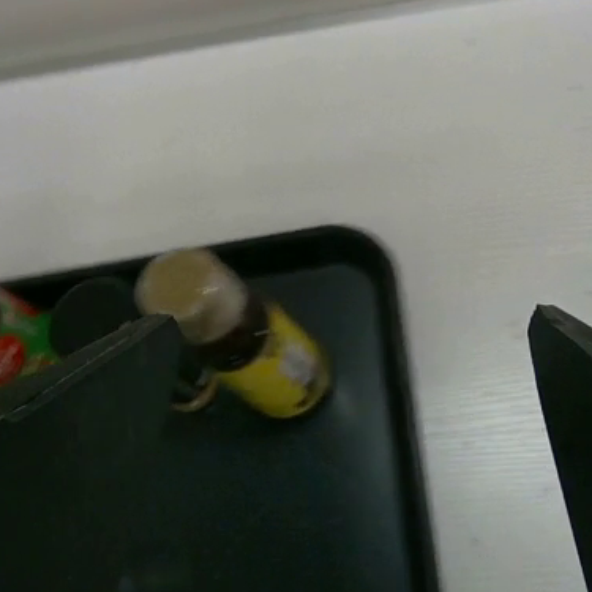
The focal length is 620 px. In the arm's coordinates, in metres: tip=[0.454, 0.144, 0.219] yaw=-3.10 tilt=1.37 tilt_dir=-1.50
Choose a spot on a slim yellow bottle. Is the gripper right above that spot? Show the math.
Slim yellow bottle: at (247, 340)
Where the gripper would land: (427, 457)
Error right in the picture ~ -0.055 m
Error up in the picture ~ 0.025 m
Picture right, in the arm's axes = (cos(yaw), sin(yaw)) = (cos(-3.10), sin(-3.10)) = (-0.999, -0.042)
Picture up, in the arm's axes = (-sin(yaw), cos(yaw)) = (0.042, -0.999)
Move = error right * picture right + error up * picture up = -0.055 * (-0.999, -0.042) + 0.025 * (0.042, -0.999) = (0.056, -0.023) m
Goal = tip + move = (0.454, 0.144) + (0.056, -0.023) = (0.510, 0.121) m
Distance to move = sqrt(0.056**2 + (-0.023)**2) = 0.061 m
Lined up (within 0.02 m)? 0.061 >= 0.02, so no
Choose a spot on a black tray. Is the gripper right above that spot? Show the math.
Black tray: at (270, 518)
Where the gripper would land: (427, 457)
Error right in the picture ~ -0.081 m
Error up in the picture ~ -0.028 m
Picture right, in the arm's axes = (cos(yaw), sin(yaw)) = (cos(-3.10), sin(-3.10)) = (-0.999, -0.042)
Picture up, in the arm's axes = (-sin(yaw), cos(yaw)) = (0.042, -0.999)
Move = error right * picture right + error up * picture up = -0.081 * (-0.999, -0.042) + (-0.028) * (0.042, -0.999) = (0.080, 0.031) m
Goal = tip + move = (0.454, 0.144) + (0.080, 0.031) = (0.534, 0.175) m
Distance to move = sqrt(0.080**2 + 0.031**2) = 0.086 m
Lined up (within 0.02 m)? 0.086 >= 0.02, so no
